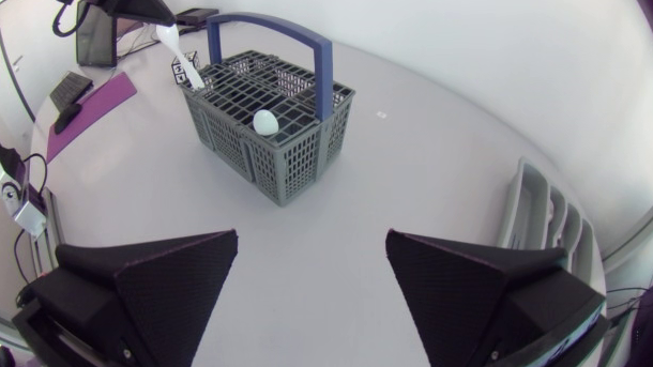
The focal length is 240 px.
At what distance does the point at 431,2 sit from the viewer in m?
0.452

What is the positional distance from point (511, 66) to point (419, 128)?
1.130 feet

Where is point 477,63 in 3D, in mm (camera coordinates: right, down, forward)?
(405, -309, 494)

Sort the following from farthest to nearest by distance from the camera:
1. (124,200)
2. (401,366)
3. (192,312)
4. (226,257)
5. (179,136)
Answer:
(179,136)
(124,200)
(401,366)
(226,257)
(192,312)

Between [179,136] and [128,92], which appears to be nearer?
[179,136]

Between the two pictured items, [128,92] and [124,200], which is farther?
[128,92]

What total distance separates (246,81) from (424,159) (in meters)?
0.319

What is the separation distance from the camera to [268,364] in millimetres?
208

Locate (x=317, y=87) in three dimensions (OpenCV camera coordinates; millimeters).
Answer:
(-9, -97, 232)

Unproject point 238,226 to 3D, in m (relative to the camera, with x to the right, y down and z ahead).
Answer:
(-0.116, 0.058, 0.305)

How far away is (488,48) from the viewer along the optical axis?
446 millimetres

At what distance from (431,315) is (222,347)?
253 mm

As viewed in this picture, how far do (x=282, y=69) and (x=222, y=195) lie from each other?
205 millimetres

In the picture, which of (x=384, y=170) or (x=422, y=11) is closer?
(x=384, y=170)

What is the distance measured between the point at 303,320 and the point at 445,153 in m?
0.376

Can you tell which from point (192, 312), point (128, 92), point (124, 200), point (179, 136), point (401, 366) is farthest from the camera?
point (128, 92)

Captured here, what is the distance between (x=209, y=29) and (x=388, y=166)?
35.2cm

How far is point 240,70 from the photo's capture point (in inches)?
12.44

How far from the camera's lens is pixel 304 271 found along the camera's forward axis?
0.918ft

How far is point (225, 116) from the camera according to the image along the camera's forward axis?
254mm

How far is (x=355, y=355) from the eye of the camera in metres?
0.223

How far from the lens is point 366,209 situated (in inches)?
13.39

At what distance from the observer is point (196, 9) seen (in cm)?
83.3
